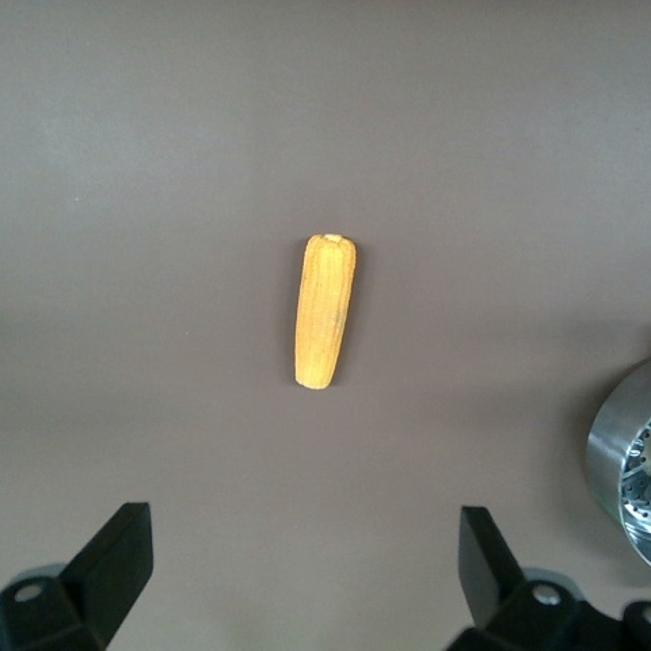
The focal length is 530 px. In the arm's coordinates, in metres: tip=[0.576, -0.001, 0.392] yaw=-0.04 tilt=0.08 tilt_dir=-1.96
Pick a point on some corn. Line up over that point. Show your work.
Corn: pixel (331, 254)
Where the gripper would land: (340, 320)
Gap right in the picture ≈ -0.007 m
Gap up in the picture ≈ 0.065 m
Picture right, in the arm's axes = (cos(yaw), sin(yaw)) = (cos(-0.04), sin(-0.04)) = (0.999, -0.040)
Picture up, in the arm's axes = (-sin(yaw), cos(yaw)) = (0.040, 0.999)
Move = gap right × picture right + gap up × picture up = -0.007 × (0.999, -0.040) + 0.065 × (0.040, 0.999) = (-0.004, 0.065) m
Target = tip + move = (0.576, -0.001) + (-0.004, 0.065) = (0.572, 0.064) m
Length of the move = √((-0.004)² + 0.065²) = 0.065 m
Lined up before the move (within 0.02 m)? 0.065 ≥ 0.02, so no
